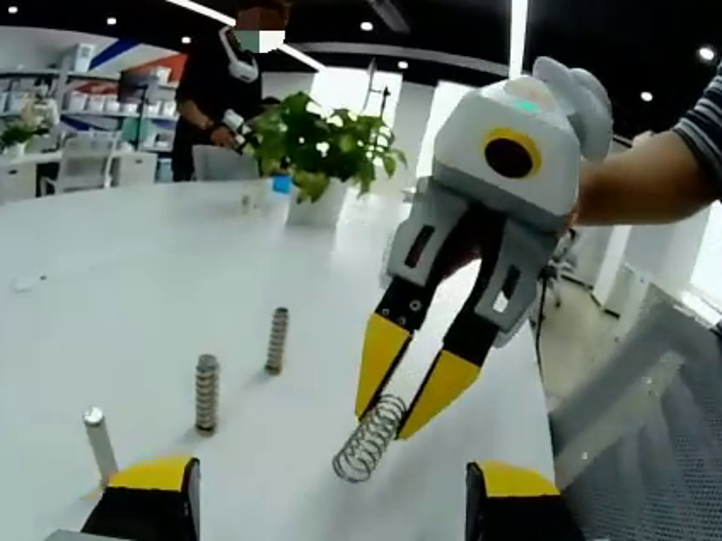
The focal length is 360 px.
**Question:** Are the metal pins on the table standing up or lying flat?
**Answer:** They are standing upright on the table.

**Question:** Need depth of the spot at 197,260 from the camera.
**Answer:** 500 mm

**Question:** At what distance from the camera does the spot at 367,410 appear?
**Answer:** 157 mm

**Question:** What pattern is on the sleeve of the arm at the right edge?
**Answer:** Dark and light stripes

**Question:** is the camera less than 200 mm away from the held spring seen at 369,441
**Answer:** yes

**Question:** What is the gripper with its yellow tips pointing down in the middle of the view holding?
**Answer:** It is holding a coiled metal spring between its yellow tips.

